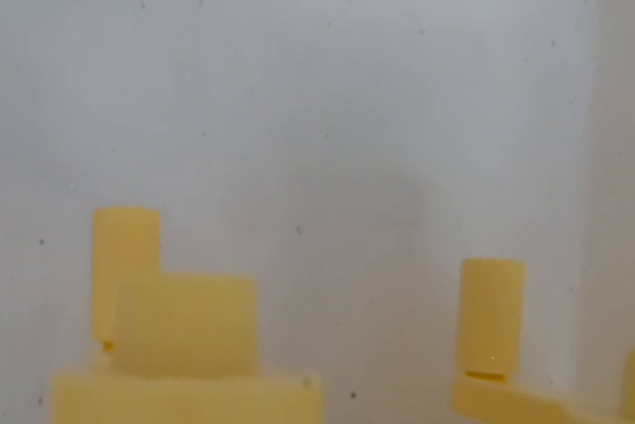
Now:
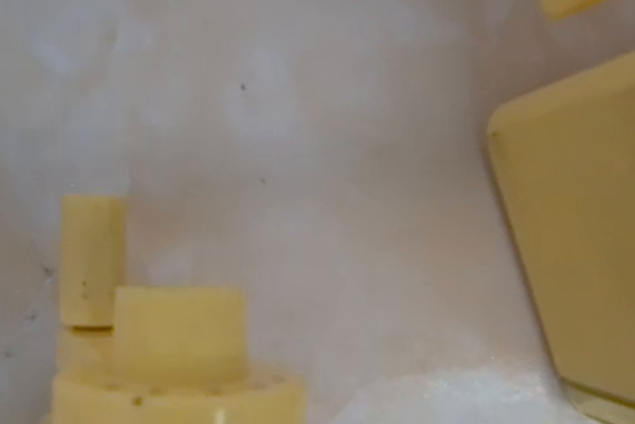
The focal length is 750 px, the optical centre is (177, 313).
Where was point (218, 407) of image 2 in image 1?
moved
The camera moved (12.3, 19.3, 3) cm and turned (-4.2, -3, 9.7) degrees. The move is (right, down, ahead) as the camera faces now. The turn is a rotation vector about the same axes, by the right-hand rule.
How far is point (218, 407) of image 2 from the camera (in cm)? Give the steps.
Same point in image 1: it moved, so can't triangulate
Depth by eye ≈ 6.6 cm
